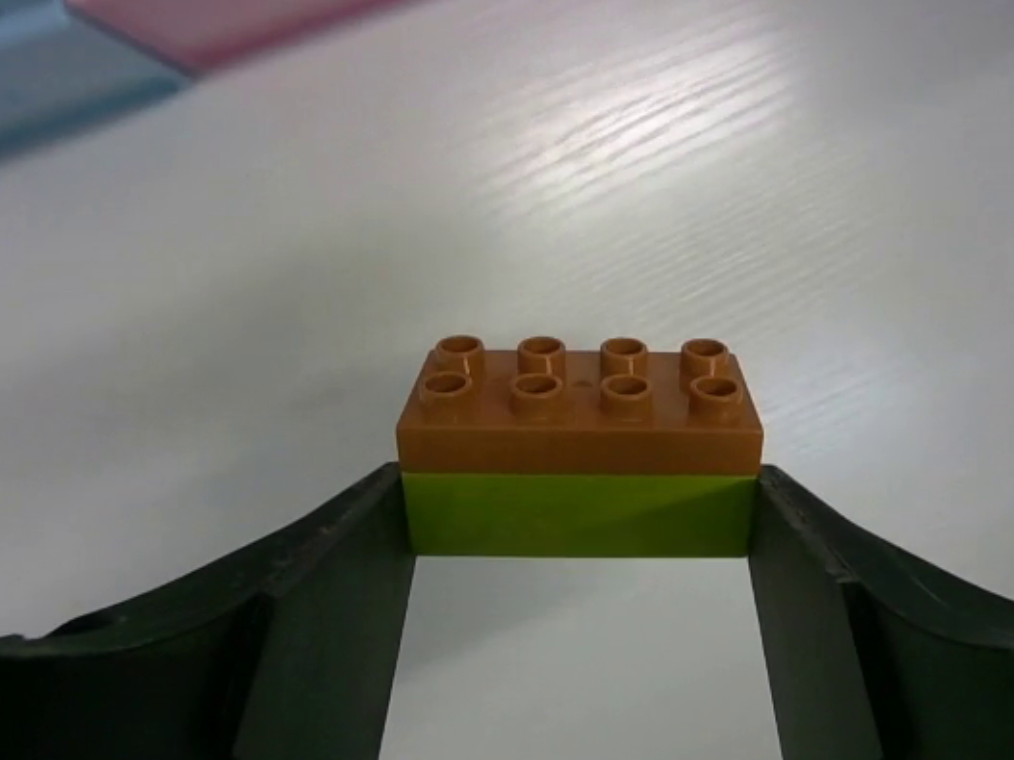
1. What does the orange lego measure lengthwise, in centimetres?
About 6.3 cm
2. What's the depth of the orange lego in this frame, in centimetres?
About 13.2 cm
